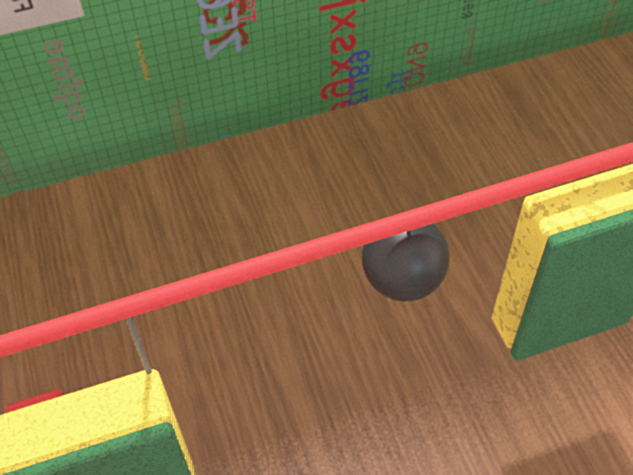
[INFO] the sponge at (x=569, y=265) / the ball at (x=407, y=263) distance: 0.069m.
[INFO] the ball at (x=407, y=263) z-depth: 0.331m.
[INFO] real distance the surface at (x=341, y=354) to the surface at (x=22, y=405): 0.181m.
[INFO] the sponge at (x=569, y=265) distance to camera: 0.349m.
